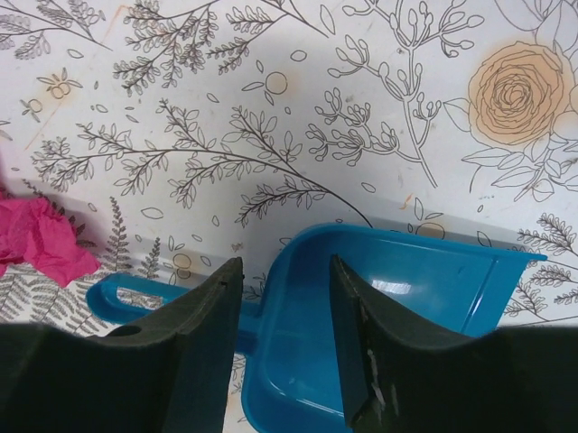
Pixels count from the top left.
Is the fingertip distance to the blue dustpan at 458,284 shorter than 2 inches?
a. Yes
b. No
b.
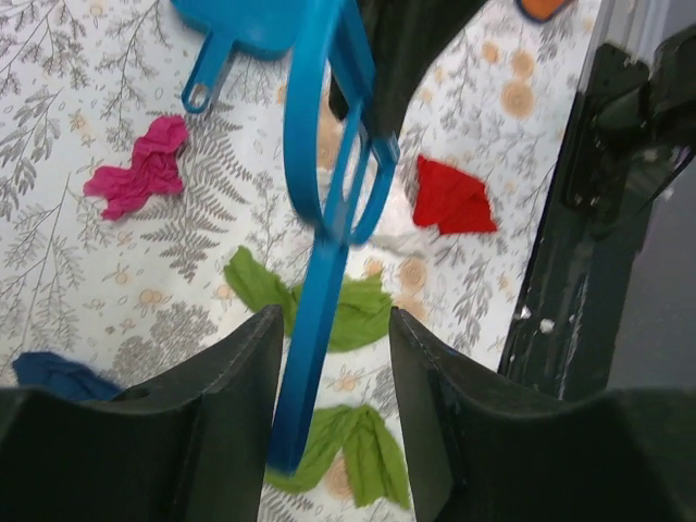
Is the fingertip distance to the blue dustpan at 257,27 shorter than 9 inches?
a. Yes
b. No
b.
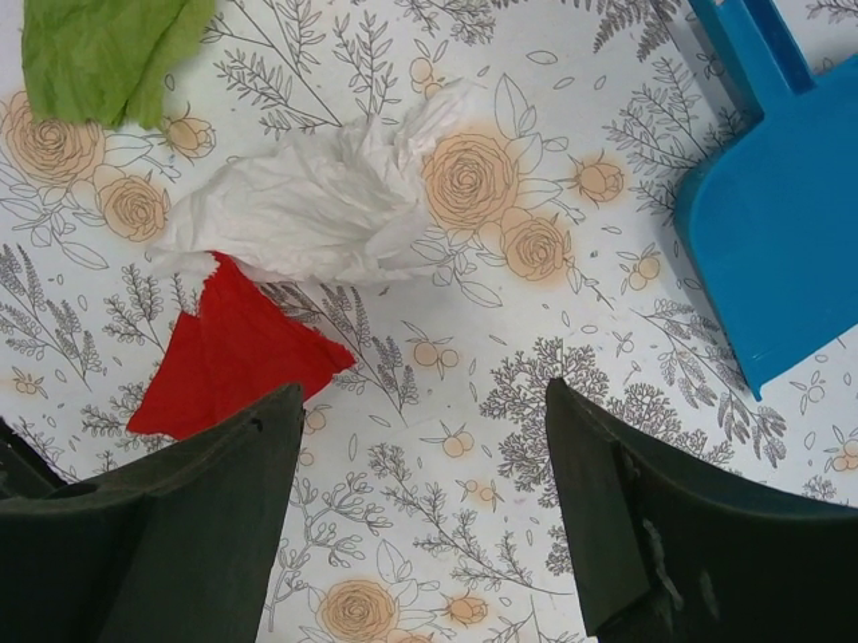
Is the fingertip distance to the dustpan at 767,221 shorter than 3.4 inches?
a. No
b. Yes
a.
